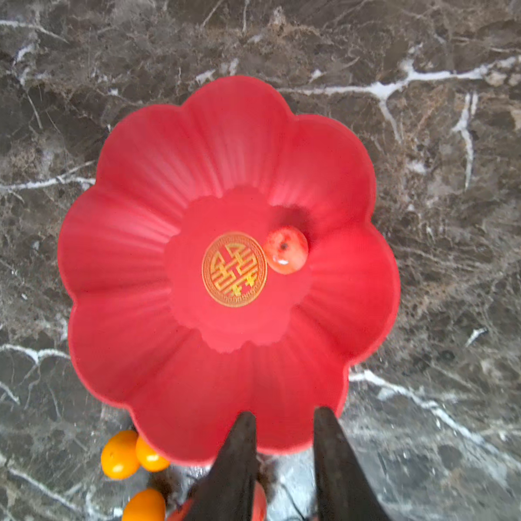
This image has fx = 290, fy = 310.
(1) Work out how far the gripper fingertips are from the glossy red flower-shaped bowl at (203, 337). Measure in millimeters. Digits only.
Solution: 176
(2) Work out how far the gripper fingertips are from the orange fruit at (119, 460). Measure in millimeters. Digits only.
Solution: 218
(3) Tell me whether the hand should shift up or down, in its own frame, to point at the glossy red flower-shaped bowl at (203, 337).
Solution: down
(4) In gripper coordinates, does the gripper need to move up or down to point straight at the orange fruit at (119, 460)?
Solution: down
